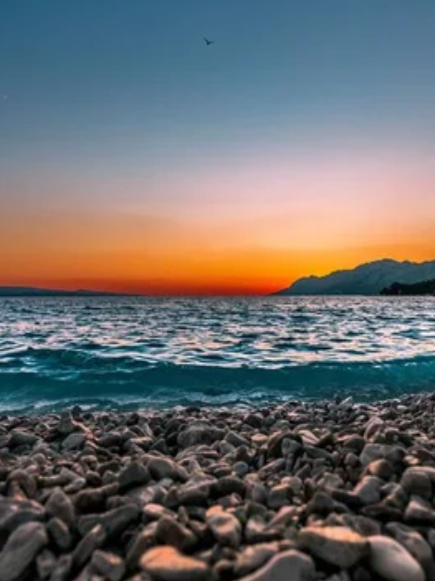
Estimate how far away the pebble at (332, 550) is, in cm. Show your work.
Edges: (298, 532), (365, 555)
True size ≈ 5.8 cm
Size in the image = sqrt((365 - 298)^2 + (555 - 532)^2) = 71 px
Focal length ≈ 460 px
Depth = focal length * true size / size in the image = 460 * 5.8 / 71 = 37.6 cm
